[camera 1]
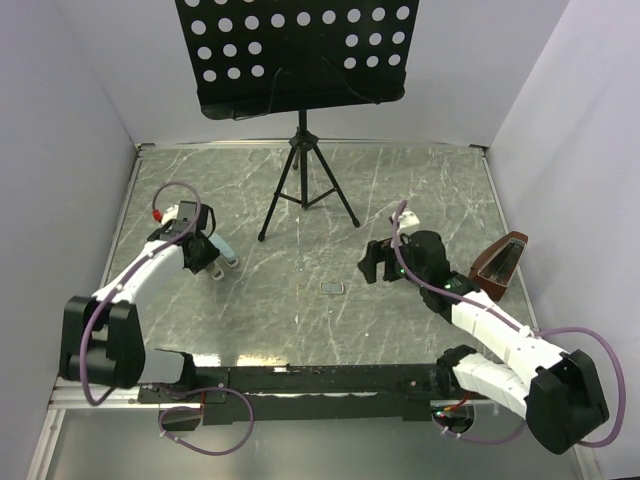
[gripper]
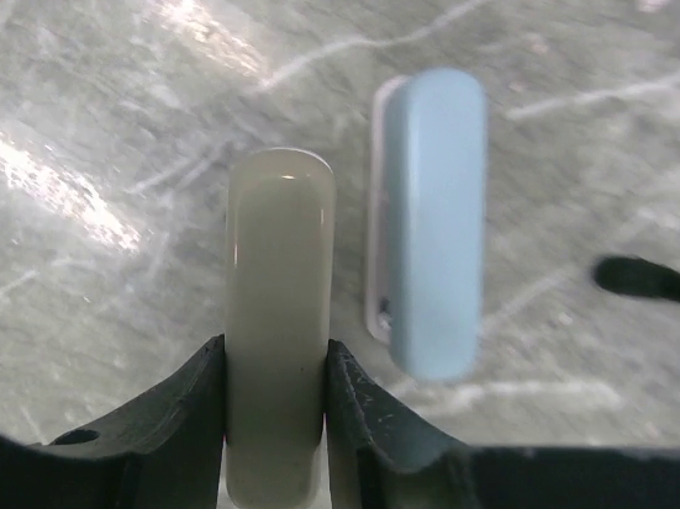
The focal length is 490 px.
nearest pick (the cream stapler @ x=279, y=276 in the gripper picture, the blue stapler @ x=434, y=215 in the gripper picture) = the cream stapler
